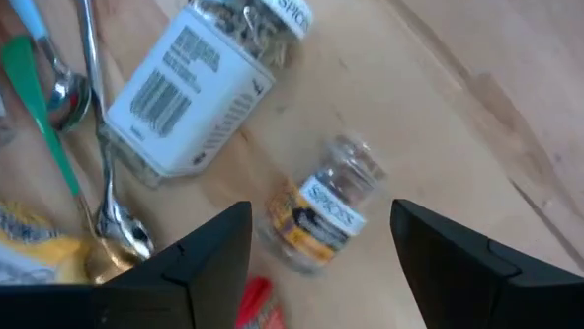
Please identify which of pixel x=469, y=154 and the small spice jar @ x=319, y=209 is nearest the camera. Looks like the small spice jar @ x=319, y=209.
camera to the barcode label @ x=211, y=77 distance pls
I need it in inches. Close to 5.3 inches.
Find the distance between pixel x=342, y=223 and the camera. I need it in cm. 13.1 centimeters, roughly.
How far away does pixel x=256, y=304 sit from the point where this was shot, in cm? I'd estimate 14.4 centimeters.
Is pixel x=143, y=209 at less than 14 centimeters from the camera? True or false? false
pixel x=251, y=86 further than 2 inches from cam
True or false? true
